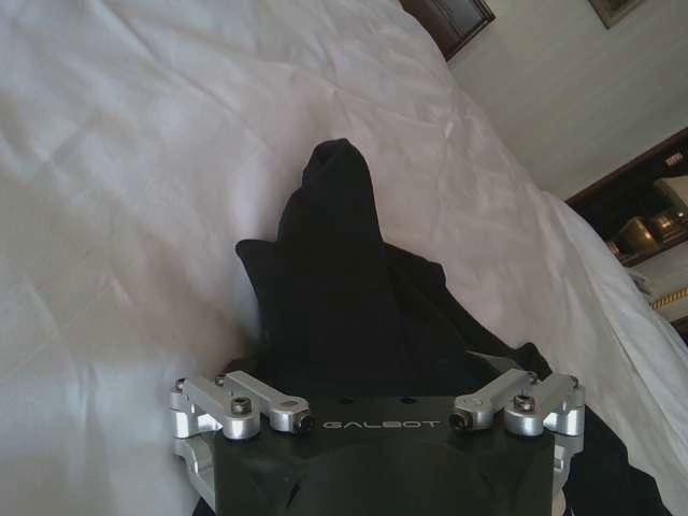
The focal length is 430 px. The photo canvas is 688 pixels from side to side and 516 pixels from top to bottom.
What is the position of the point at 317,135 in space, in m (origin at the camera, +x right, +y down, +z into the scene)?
(-0.022, -0.099, 0.328)

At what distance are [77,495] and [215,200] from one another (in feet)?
0.46

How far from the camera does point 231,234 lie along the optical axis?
216 mm

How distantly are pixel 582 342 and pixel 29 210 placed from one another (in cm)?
71.2

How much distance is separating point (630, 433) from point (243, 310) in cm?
59.0

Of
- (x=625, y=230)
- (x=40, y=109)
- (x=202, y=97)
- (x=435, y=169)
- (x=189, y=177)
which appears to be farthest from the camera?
(x=625, y=230)

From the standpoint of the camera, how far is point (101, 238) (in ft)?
0.54

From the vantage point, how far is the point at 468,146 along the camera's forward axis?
848 millimetres

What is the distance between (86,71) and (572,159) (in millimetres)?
3758

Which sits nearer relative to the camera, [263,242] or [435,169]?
[263,242]

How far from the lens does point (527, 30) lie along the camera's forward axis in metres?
2.96

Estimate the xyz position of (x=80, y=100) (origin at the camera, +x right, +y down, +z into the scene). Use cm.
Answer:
(-11.9, -7.4, 18.9)

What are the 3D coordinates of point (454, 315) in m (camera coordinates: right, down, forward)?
(0.092, 0.044, 0.359)

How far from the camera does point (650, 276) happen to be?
232.3 cm

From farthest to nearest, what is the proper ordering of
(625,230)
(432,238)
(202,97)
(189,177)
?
(625,230), (432,238), (202,97), (189,177)

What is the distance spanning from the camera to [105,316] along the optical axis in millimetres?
152

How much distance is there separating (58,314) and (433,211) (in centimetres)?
35.3

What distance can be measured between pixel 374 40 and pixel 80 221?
27.00 inches

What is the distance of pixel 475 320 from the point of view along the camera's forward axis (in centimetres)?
38.5

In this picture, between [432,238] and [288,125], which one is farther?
[432,238]

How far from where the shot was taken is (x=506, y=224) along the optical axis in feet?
2.28

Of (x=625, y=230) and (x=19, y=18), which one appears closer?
(x=19, y=18)

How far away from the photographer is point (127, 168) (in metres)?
0.19
